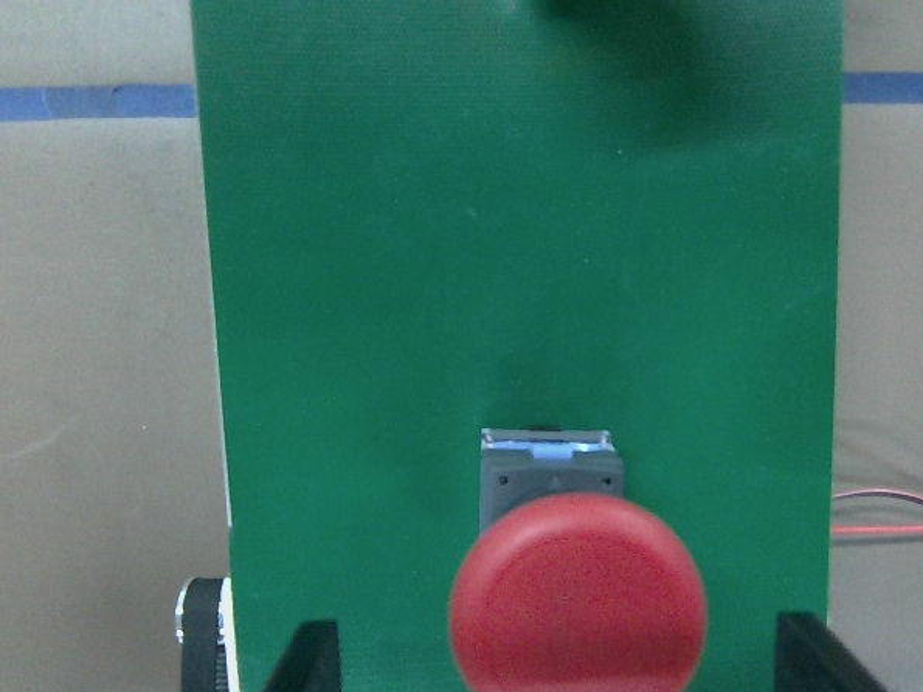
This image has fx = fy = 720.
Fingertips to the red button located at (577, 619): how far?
The fingertips are 2.5 cm from the red button located at (577, 619).
